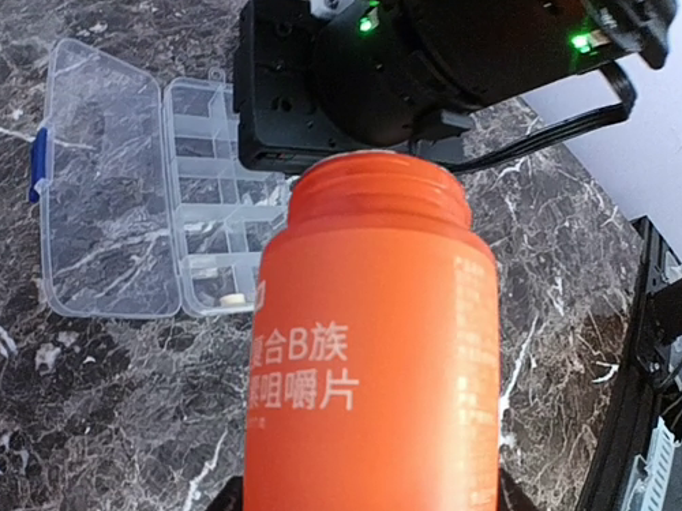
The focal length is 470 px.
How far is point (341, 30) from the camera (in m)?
0.15
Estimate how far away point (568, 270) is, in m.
0.44
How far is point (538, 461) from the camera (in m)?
0.31
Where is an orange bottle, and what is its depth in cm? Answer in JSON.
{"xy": [374, 386], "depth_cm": 6.8}
